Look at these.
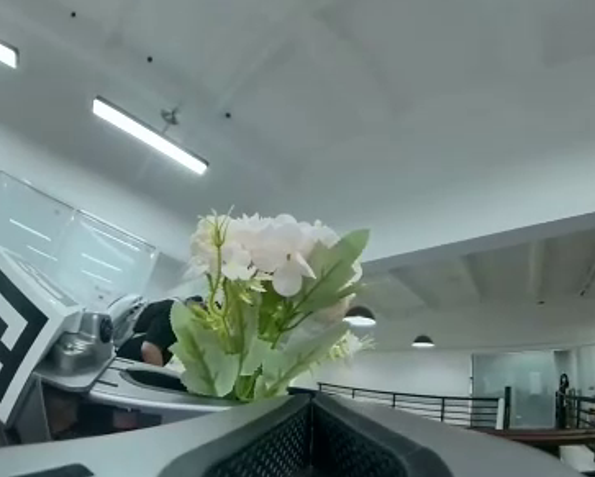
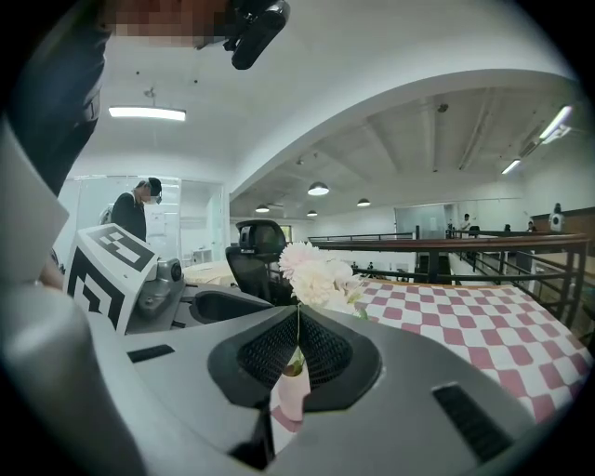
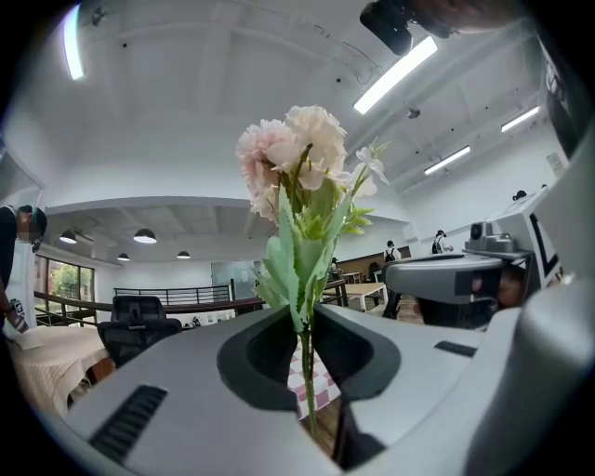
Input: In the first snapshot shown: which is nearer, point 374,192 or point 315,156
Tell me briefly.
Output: The nearer one is point 374,192.
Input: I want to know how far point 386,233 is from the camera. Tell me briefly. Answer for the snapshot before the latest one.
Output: 601cm from the camera.
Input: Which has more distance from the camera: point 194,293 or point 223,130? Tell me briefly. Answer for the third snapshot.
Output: That would be point 194,293.
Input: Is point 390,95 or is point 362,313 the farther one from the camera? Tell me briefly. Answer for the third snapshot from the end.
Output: Looks like point 362,313.
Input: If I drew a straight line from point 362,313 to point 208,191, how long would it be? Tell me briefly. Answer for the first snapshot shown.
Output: About 314cm.
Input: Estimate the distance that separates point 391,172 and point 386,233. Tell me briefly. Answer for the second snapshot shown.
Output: About 278cm.
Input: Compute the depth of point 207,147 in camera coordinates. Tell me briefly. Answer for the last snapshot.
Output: 165cm or so.
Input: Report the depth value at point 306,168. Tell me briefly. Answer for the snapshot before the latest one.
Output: About 456cm from the camera.
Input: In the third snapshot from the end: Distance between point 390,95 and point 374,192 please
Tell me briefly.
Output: Looks like 106cm.
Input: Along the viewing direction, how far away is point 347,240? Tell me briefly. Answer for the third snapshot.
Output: That's 638cm.
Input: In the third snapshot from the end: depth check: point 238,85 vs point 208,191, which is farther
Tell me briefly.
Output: Point 208,191, I'd say.
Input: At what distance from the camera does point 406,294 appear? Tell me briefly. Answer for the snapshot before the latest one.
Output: Around 55cm.
